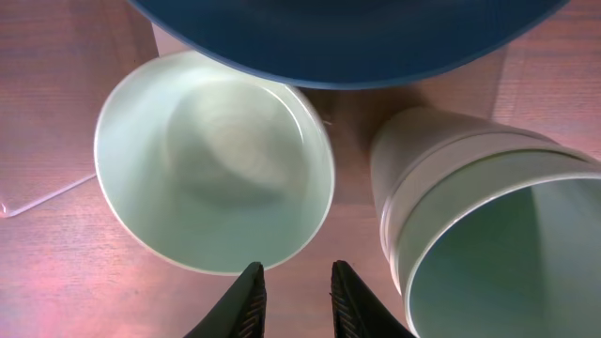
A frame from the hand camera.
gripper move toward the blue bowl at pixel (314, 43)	0.6 centimeters to the right; 6.3 centimeters up; 6.9 centimeters forward
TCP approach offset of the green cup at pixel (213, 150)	12.2 centimeters
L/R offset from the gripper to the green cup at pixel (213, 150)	5.9 centimeters to the left
